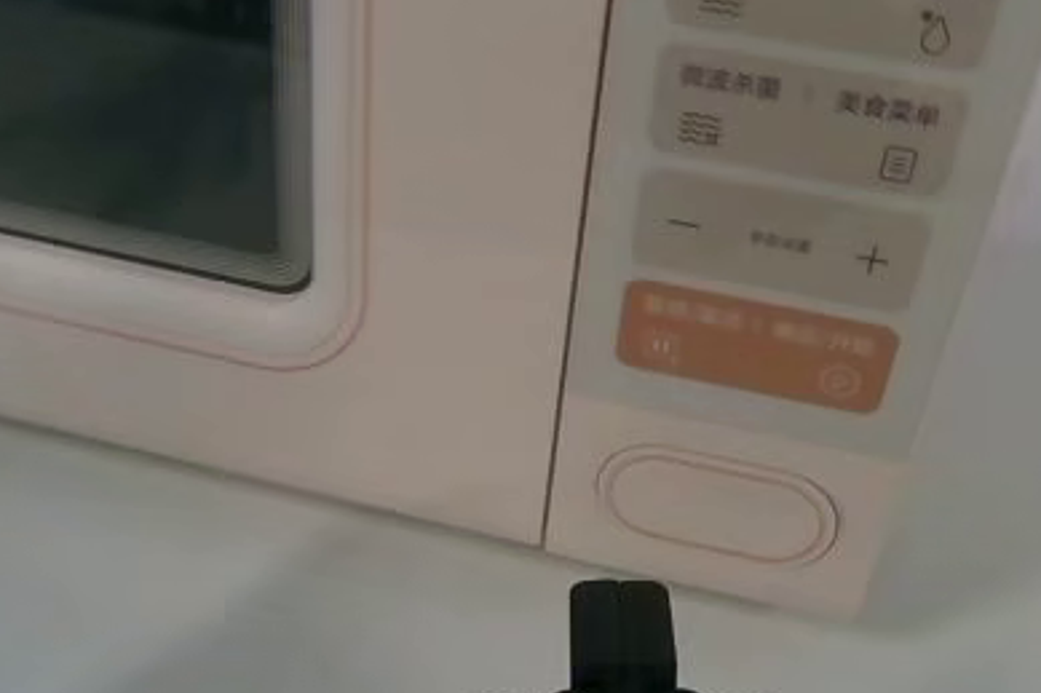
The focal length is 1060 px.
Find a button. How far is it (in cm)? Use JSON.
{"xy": [707, 504], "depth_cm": 24.9}
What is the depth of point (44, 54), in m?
0.242
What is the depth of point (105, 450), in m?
0.302
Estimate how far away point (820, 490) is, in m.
0.241
